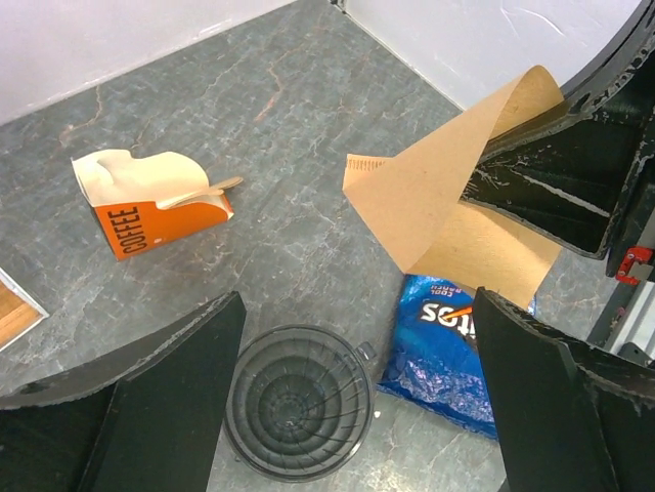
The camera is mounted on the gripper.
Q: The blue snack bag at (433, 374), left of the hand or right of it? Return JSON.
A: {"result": "right"}
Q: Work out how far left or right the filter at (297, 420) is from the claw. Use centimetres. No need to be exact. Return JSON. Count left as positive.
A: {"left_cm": 5}
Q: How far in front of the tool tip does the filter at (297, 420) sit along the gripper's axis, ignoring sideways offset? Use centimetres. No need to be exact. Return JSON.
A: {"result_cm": 4}
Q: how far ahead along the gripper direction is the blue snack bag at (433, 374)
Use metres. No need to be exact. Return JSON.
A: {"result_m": 0.11}
